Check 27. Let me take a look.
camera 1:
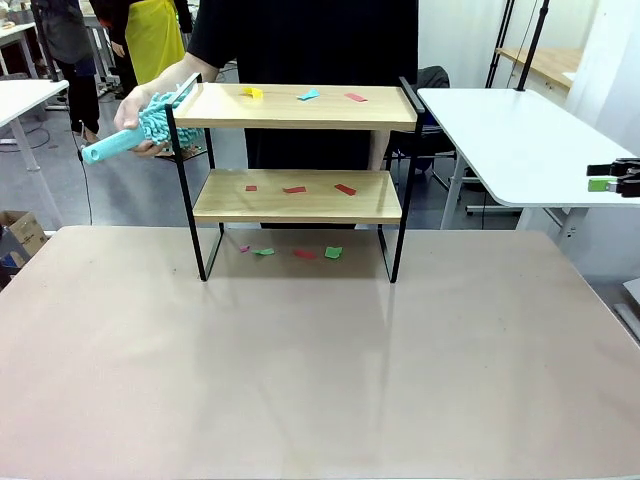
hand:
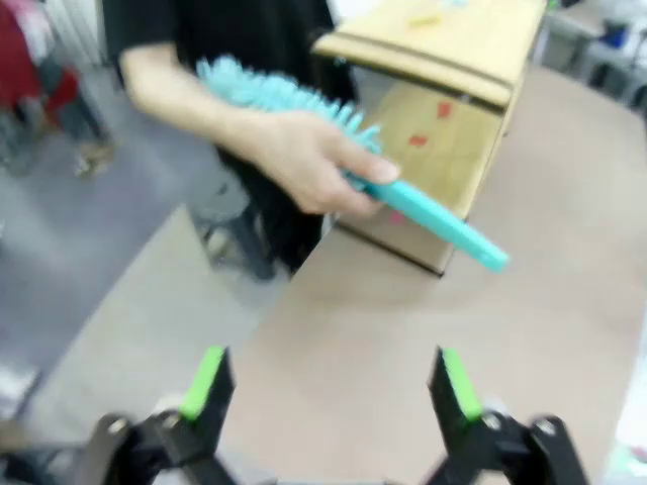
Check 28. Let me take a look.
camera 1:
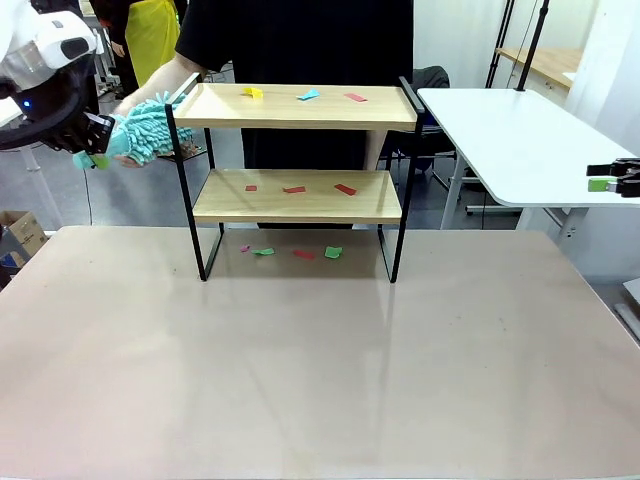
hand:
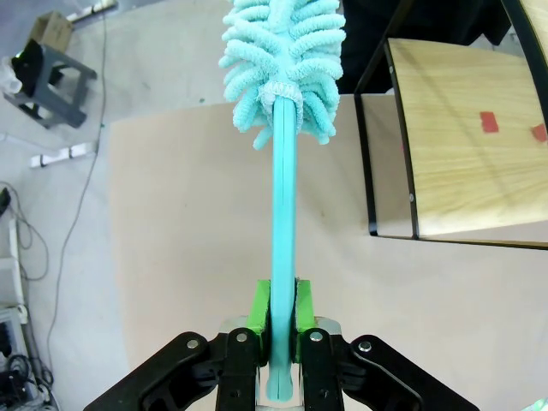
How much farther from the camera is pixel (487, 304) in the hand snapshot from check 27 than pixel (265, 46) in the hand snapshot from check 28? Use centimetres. 40.8cm
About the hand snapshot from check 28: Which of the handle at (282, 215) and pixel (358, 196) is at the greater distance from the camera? pixel (358, 196)
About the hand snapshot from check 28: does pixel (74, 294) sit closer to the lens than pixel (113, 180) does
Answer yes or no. no
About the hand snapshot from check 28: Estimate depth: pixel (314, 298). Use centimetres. 41.5cm
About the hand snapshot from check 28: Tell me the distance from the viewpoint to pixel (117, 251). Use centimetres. 42.5cm
